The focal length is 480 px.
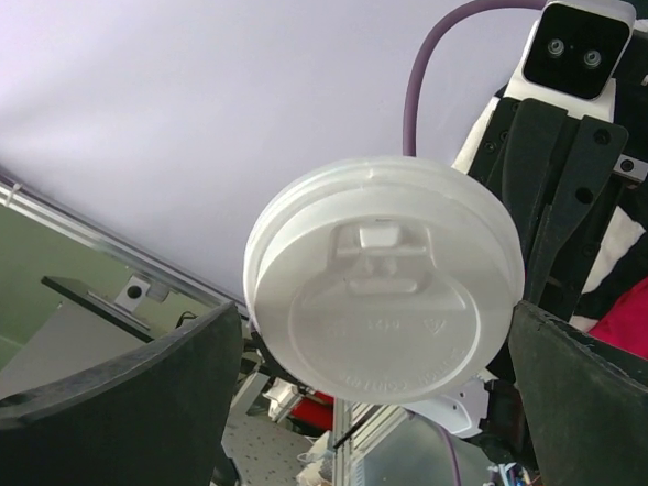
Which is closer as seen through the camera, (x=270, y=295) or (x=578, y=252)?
(x=270, y=295)

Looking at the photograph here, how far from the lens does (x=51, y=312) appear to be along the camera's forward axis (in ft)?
9.900

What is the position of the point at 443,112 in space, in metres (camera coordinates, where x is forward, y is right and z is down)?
(0.715, 0.184, -0.199)

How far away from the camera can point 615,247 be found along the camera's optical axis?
20.96 inches

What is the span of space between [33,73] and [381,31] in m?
0.504

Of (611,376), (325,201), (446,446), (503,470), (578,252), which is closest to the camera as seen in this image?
(611,376)

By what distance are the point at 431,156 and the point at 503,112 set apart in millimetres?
534

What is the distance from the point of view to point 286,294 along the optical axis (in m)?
0.141

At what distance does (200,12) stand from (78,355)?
221.8cm

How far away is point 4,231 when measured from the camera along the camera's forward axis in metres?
2.780

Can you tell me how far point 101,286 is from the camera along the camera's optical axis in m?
0.903

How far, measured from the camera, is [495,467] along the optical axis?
2.226 ft

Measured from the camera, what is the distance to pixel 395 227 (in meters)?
0.126

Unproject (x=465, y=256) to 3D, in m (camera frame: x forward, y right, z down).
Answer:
(0.127, 0.039, 0.004)

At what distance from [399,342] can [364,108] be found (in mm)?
620

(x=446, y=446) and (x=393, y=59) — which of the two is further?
(x=446, y=446)

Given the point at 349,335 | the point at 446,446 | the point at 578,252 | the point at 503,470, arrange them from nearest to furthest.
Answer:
1. the point at 349,335
2. the point at 578,252
3. the point at 503,470
4. the point at 446,446

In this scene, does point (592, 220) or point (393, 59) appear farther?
point (393, 59)

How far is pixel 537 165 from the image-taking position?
0.201m

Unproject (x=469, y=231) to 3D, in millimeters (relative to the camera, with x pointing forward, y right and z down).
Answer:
(124, 39, -3)

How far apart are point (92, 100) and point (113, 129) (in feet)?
0.155

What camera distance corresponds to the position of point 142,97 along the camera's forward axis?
0.739 m

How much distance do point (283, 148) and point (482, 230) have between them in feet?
2.169
